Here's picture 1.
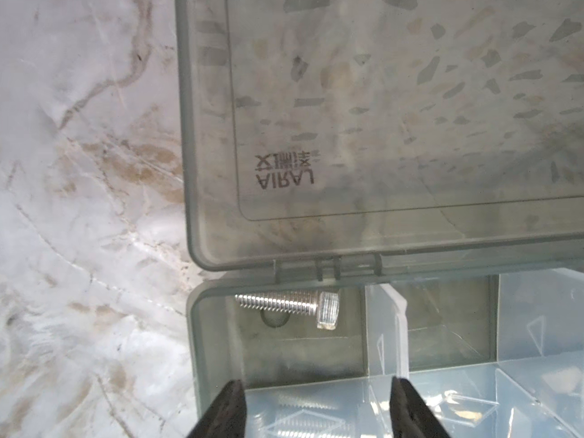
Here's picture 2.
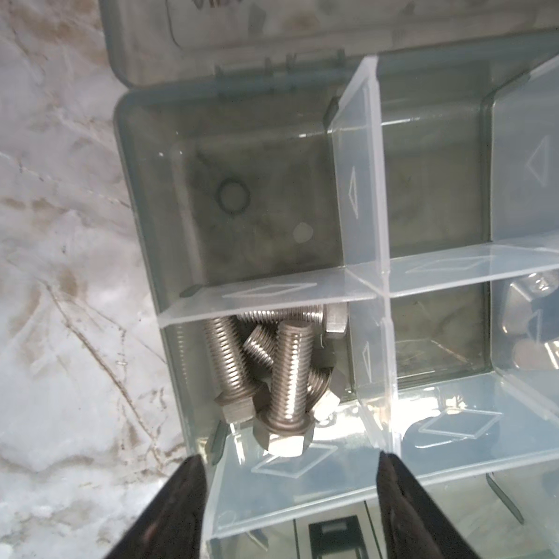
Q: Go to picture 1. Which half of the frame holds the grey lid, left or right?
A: Right.
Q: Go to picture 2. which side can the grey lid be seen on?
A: Left.
